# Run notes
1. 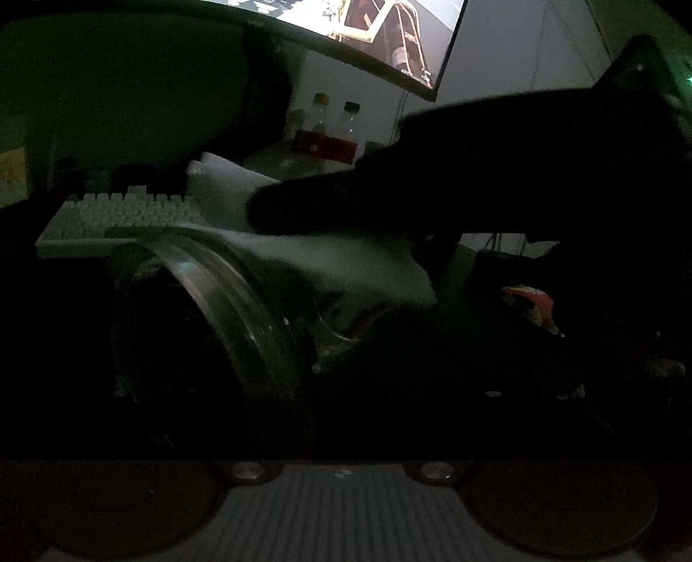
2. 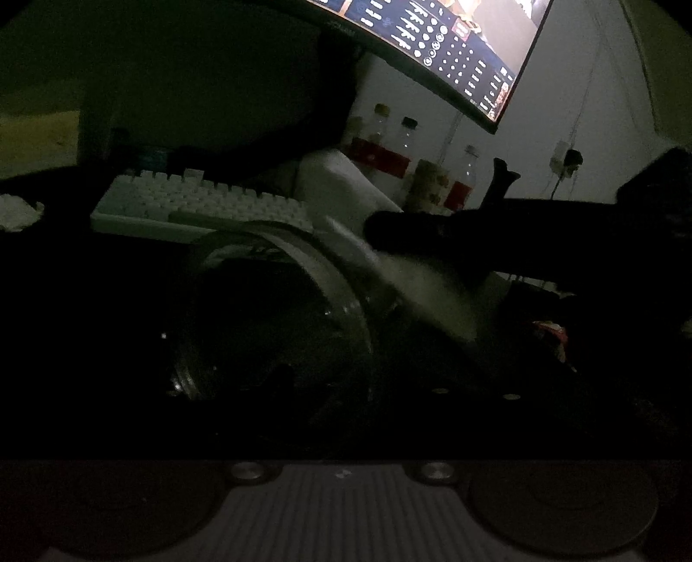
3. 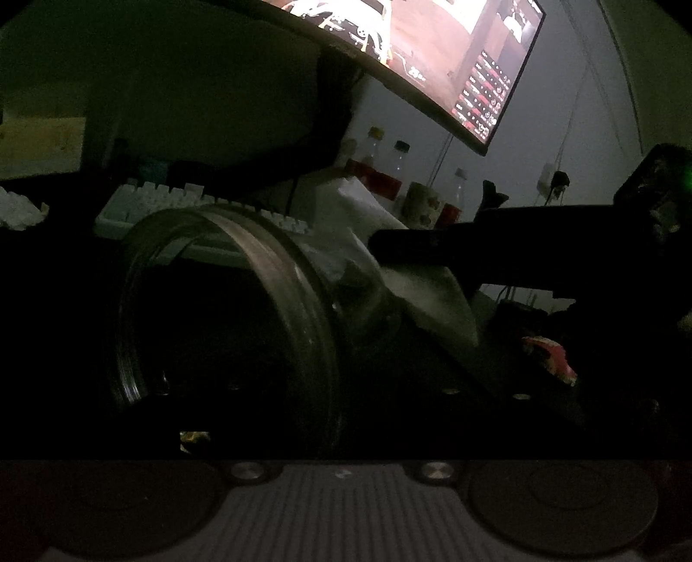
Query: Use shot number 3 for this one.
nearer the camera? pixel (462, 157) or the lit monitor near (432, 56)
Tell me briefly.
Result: It's the lit monitor near (432, 56).
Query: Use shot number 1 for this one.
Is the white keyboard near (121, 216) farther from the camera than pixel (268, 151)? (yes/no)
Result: No
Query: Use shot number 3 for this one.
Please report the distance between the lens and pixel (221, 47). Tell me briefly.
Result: Roughly 398 mm from the viewpoint.
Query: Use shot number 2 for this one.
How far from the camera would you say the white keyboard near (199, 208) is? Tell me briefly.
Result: The camera is 293 mm from the white keyboard near (199, 208).
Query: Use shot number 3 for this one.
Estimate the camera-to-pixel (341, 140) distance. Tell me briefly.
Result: Roughly 599 mm.
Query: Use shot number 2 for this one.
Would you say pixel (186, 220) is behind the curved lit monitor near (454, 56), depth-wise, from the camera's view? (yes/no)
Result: No
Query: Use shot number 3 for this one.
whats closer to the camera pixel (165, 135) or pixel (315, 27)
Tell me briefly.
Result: pixel (315, 27)
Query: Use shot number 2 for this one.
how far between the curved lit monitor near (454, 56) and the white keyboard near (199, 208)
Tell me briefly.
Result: Looks like 363 mm.
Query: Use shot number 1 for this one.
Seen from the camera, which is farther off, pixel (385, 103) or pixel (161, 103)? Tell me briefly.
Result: Pixel (385, 103).
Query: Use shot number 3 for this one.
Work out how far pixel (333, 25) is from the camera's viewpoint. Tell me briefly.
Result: Roughly 256 mm.
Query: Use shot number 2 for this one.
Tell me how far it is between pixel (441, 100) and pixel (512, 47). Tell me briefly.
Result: It's about 299 mm.
